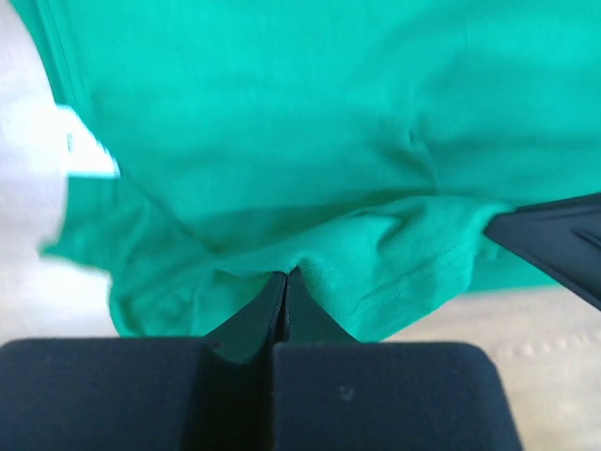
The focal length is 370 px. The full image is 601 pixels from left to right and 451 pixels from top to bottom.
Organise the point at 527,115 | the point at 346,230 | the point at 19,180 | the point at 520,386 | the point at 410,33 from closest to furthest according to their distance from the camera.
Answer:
the point at 346,230 → the point at 19,180 → the point at 410,33 → the point at 527,115 → the point at 520,386

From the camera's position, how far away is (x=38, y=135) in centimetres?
19.9

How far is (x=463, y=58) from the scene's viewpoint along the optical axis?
0.246m

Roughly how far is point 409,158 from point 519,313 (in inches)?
7.22

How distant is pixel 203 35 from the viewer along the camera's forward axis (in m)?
0.202

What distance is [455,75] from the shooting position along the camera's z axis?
9.72 inches

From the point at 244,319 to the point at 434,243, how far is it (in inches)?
4.83

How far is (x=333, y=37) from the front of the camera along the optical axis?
0.719 ft

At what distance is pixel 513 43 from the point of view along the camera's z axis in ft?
0.828

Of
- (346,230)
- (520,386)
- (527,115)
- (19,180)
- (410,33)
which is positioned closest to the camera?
(346,230)

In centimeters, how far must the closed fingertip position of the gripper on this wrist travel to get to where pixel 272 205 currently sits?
9.1

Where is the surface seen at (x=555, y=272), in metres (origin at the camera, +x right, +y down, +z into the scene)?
(0.115, 0.019, 0.166)

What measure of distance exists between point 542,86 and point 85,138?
0.307 meters

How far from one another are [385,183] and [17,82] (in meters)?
0.219

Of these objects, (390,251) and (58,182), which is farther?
(58,182)

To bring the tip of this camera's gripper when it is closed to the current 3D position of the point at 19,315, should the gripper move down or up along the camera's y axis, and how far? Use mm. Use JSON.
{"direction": "down", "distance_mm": 34}

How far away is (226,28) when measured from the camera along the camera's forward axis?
204 millimetres

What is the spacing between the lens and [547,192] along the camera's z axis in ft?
0.929

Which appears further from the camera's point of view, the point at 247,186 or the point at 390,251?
the point at 247,186

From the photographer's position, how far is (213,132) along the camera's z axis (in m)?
0.215

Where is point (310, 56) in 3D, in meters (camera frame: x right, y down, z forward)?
(0.004, -0.104, 0.219)

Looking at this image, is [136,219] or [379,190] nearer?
[136,219]

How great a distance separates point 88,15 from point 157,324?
0.177 meters

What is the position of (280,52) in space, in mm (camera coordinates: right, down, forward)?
(-13, -105, 215)

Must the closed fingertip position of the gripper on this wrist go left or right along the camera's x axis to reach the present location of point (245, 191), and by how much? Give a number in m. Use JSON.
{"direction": "left", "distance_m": 0.030}

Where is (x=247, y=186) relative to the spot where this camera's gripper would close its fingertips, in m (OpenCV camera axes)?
(-0.029, -0.044, 0.078)

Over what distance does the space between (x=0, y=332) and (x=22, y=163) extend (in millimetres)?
102
